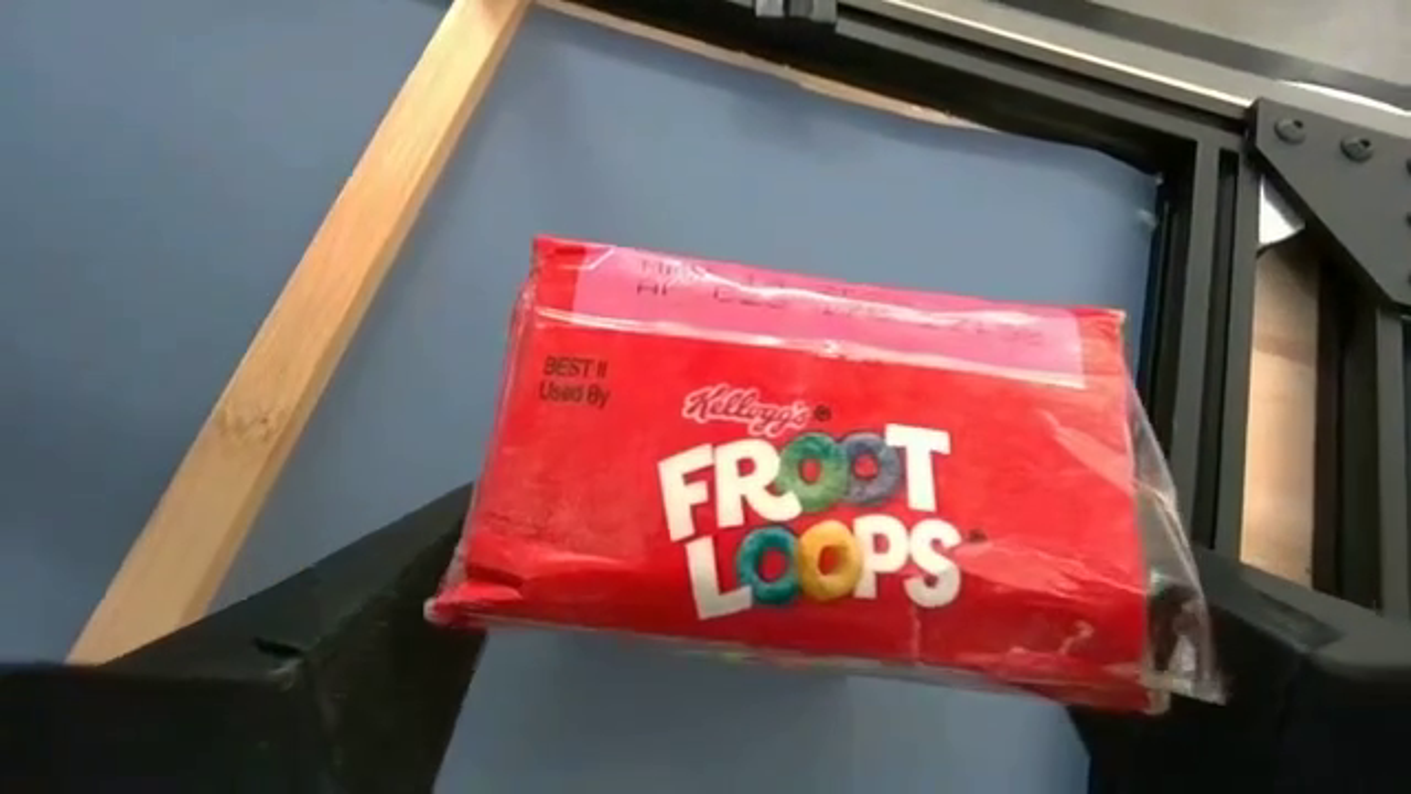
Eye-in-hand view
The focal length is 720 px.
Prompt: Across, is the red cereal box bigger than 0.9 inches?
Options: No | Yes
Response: Yes

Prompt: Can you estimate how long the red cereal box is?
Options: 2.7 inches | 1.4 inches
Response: 2.7 inches

